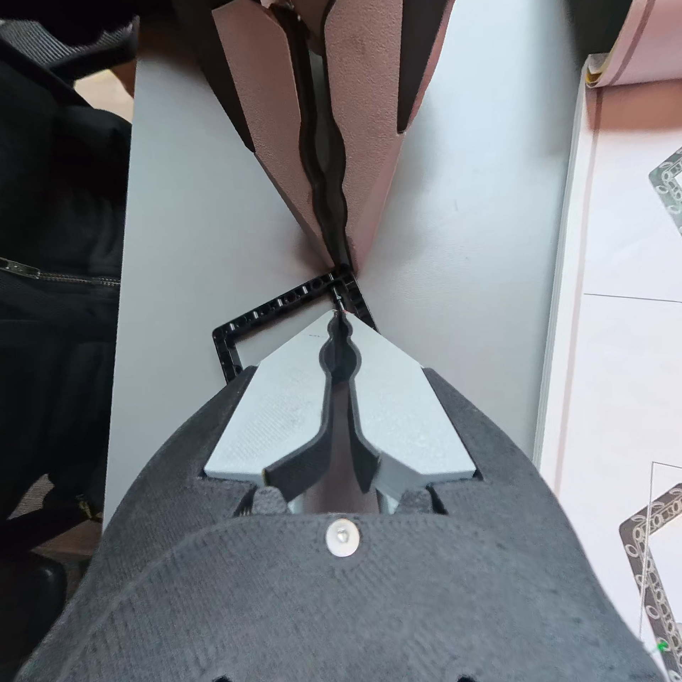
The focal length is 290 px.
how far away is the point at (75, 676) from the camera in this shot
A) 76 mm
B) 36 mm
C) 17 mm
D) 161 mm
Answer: B)
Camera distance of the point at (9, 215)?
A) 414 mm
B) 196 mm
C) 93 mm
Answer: B)
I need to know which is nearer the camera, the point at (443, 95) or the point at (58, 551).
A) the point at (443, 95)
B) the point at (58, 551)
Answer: A)
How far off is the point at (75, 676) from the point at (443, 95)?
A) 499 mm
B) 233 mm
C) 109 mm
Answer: B)
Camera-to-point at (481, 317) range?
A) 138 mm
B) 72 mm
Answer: A)
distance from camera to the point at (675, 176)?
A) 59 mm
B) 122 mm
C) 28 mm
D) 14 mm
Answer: B)
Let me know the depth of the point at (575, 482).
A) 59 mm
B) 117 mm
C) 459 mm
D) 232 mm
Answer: B)
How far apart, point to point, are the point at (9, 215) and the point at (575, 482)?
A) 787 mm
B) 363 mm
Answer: B)
